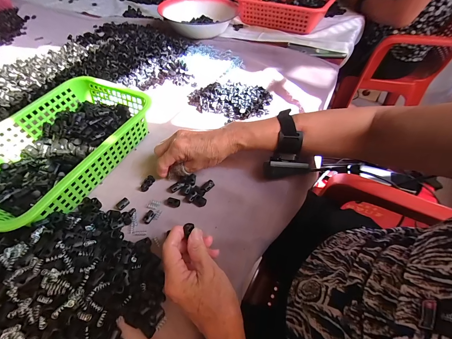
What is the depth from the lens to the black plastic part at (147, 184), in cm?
38.8
